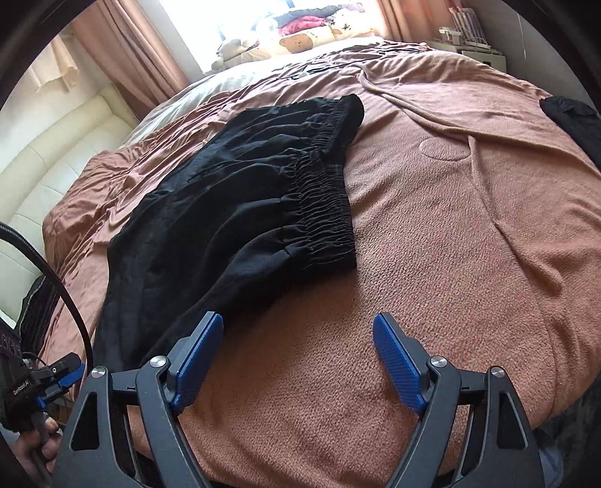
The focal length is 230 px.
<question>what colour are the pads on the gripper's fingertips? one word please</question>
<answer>blue</answer>
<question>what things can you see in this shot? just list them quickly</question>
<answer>bed, blanket, dark garment, curtains, window, stuffed toys, gripper</answer>
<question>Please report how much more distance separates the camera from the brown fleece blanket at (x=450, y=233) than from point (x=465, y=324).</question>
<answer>by 0.04 m</answer>
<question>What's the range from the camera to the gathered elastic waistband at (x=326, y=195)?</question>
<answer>The depth is 0.17 m.</answer>
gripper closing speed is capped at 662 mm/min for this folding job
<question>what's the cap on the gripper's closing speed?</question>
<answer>662 mm/min</answer>
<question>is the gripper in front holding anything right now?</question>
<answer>no, its jaws are open and empty.</answer>
